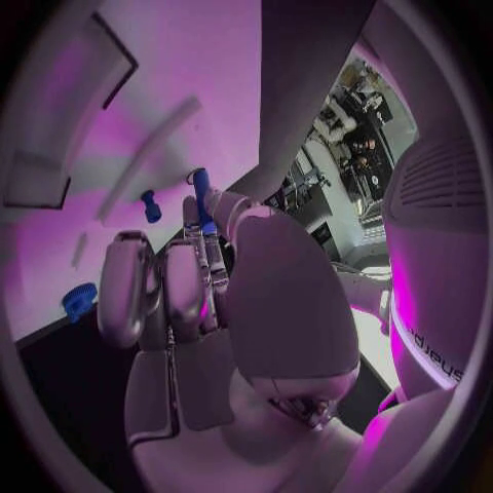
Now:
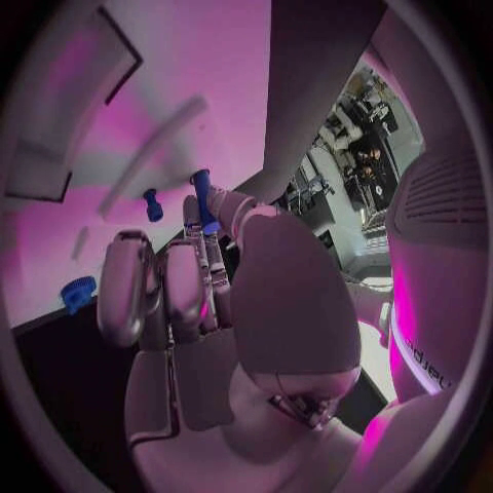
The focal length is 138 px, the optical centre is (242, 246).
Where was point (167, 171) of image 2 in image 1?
[165, 171]
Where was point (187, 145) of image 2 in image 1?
[183, 145]
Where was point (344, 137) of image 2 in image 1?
[339, 128]
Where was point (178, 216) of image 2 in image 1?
[177, 215]
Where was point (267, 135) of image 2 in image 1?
[261, 131]
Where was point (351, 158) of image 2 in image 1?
[346, 149]
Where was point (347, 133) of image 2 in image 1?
[342, 124]
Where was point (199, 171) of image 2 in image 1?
[196, 170]
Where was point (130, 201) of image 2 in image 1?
[129, 204]
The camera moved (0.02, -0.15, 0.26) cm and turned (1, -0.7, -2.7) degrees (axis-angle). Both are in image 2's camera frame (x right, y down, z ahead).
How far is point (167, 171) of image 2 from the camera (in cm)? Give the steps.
Same point in image 1: (165, 171)
Lens distortion: too large to triangulate
Estimated depth ≈ 9.3 cm
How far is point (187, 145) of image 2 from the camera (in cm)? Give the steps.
Same point in image 1: (183, 145)
Lens distortion: too large to triangulate
Estimated depth ≈ 8.7 cm
